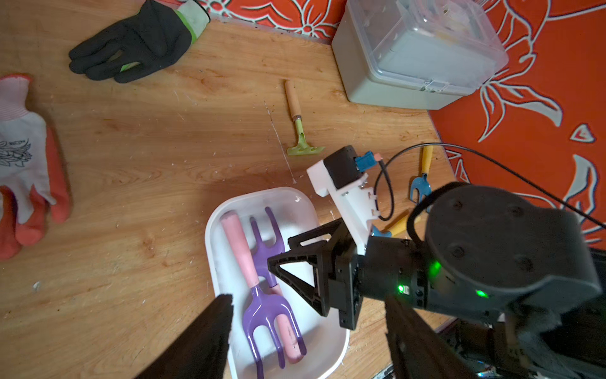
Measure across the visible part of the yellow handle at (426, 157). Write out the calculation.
True size ≈ 8.5 cm
Edge pixels: (425, 173), (428, 145)
Size in the image = √((428 - 425)² + (173 - 145)²) = 28 px
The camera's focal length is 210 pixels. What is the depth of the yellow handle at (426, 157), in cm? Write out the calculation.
Depth = focal length · true size / size in the image = 210 · 8.5 / 28 = 63.8 cm
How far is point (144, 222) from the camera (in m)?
0.296
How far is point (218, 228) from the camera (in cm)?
31.0
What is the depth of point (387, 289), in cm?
18.7
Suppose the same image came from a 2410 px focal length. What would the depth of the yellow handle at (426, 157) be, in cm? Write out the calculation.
Depth = focal length · true size / size in the image = 2410 · 8.5 / 28 = 731.6 cm
